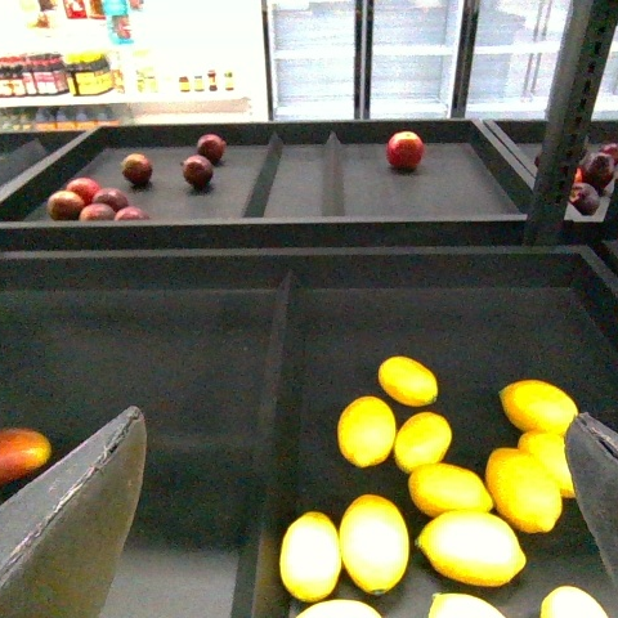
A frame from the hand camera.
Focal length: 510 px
the lemons L/R:
right
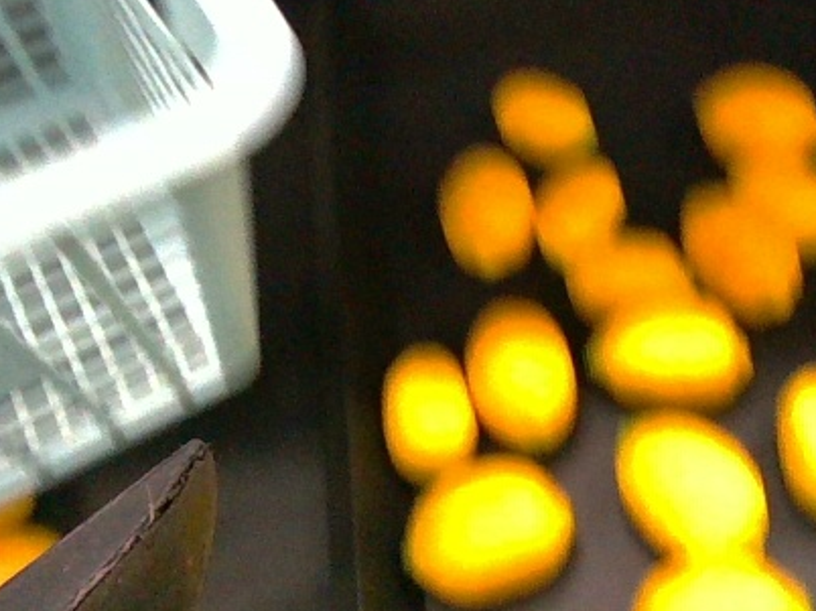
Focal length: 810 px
the basket located at 72,208 L/R:
left
